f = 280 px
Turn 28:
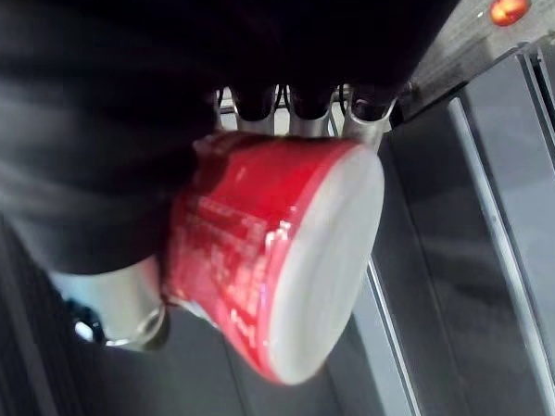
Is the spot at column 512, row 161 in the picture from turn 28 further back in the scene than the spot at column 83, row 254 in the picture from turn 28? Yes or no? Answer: yes
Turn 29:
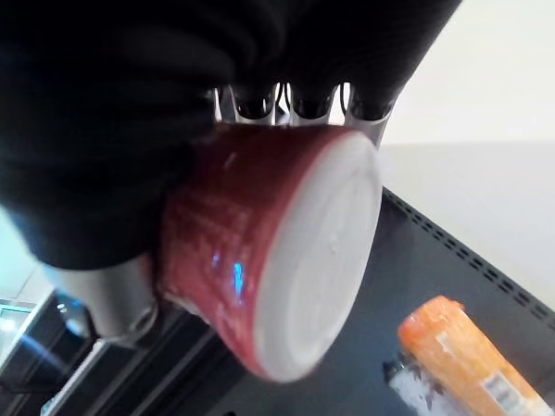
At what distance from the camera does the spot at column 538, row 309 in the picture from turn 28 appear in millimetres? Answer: 520 mm
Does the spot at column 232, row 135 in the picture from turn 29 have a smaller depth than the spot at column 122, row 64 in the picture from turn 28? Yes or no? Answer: no
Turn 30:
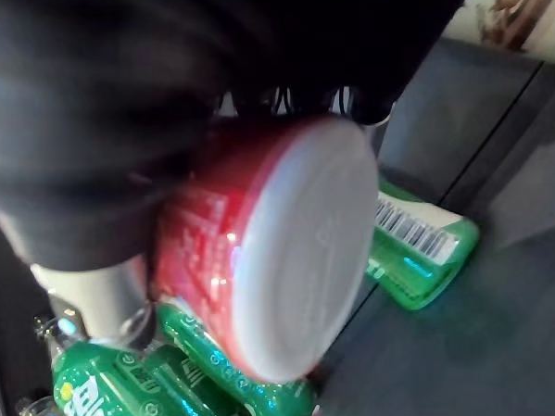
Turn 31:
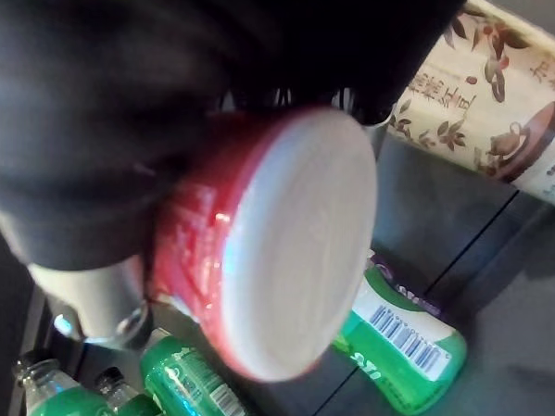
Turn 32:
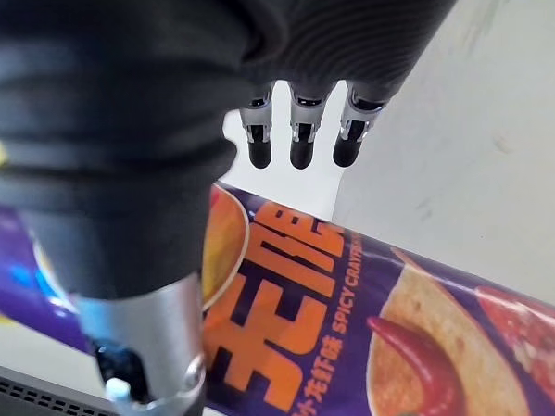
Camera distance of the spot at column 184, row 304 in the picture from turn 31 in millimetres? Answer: 64 mm
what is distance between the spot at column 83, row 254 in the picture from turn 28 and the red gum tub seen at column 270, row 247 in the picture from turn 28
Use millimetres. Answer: 41 mm
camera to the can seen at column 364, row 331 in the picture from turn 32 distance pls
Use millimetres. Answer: 81 mm
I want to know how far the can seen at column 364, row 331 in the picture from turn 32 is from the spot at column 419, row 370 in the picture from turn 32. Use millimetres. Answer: 17 mm
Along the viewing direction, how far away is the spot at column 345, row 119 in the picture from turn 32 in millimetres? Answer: 144 mm
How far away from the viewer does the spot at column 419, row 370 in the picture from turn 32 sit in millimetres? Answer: 78 mm
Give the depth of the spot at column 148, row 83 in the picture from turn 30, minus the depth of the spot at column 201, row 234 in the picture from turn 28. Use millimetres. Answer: -26 mm
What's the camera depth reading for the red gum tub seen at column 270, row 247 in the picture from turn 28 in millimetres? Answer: 62 mm
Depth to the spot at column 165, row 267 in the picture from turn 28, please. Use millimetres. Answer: 79 mm
